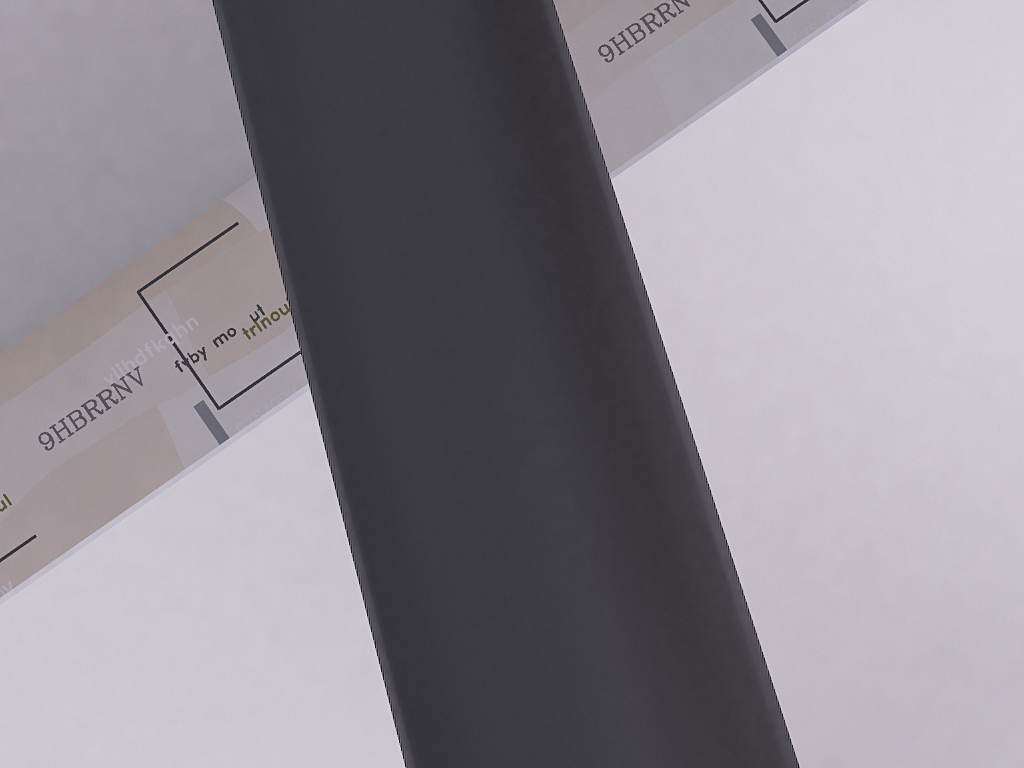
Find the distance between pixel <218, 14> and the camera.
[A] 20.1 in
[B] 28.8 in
[A]
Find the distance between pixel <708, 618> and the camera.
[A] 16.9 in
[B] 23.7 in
[A]
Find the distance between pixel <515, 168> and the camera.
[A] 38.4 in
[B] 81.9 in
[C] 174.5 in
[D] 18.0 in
[D]
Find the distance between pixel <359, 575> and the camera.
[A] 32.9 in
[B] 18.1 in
[B]
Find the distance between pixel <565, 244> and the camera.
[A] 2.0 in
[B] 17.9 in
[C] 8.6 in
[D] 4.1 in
[B]
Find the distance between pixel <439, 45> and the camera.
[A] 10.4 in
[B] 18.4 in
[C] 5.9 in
[B]
